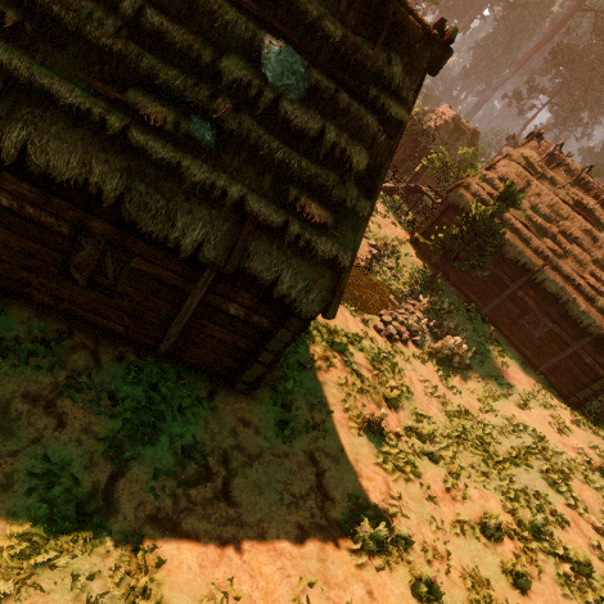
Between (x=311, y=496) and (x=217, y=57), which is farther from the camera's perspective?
(x=311, y=496)

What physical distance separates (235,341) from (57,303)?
371cm

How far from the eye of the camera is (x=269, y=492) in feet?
25.7

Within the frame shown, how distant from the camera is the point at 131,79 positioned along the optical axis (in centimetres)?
666

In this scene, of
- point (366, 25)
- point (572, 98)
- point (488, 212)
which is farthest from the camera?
point (572, 98)

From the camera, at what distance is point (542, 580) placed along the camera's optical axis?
885 centimetres

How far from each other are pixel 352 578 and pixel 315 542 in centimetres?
84

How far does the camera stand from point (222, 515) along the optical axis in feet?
22.8

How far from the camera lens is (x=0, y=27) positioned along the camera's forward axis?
591 cm

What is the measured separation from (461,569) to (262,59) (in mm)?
10360

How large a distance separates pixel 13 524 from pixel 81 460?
1292 mm

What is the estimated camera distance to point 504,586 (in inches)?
325

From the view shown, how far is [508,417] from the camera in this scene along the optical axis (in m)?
15.9

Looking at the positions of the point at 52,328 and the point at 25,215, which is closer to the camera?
the point at 25,215

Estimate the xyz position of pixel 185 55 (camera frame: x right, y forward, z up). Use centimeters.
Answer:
(-194, 708, 400)

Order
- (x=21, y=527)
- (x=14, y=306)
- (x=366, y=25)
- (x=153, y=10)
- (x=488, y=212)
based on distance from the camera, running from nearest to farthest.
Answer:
(x=21, y=527)
(x=153, y=10)
(x=14, y=306)
(x=366, y=25)
(x=488, y=212)

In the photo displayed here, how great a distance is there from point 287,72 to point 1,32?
426 cm

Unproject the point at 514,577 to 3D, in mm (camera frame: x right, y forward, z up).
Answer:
(4469, 8441, -5849)

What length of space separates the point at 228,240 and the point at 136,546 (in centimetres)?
508

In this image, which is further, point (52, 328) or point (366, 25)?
point (366, 25)

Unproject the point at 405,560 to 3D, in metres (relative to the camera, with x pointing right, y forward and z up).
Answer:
(1.97, 7.58, -4.99)

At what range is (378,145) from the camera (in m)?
8.60

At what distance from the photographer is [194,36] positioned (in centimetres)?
704
